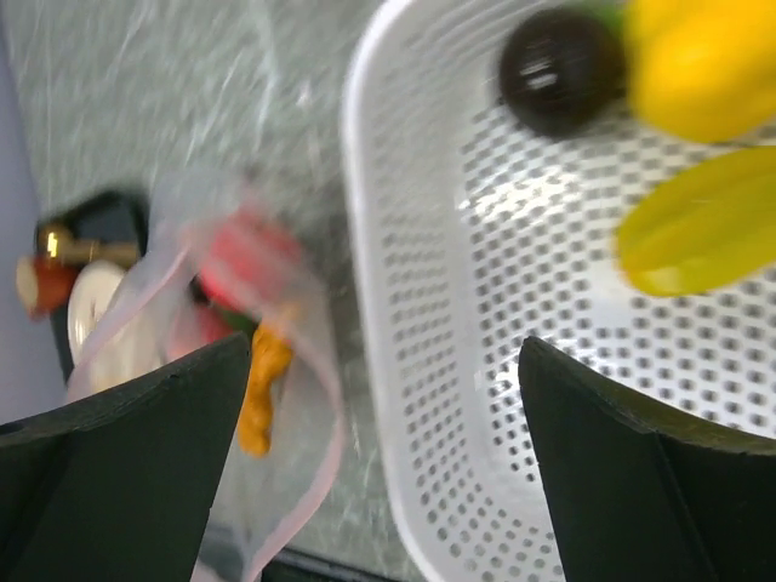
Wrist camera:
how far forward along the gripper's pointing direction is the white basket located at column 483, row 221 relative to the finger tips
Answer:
Approx. 15.8 cm.
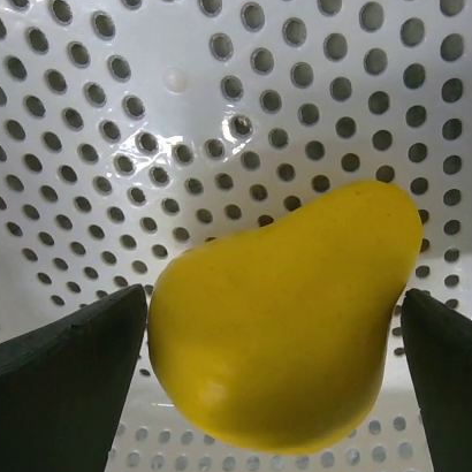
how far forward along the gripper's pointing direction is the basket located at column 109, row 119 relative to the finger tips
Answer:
Approx. 4.0 cm.
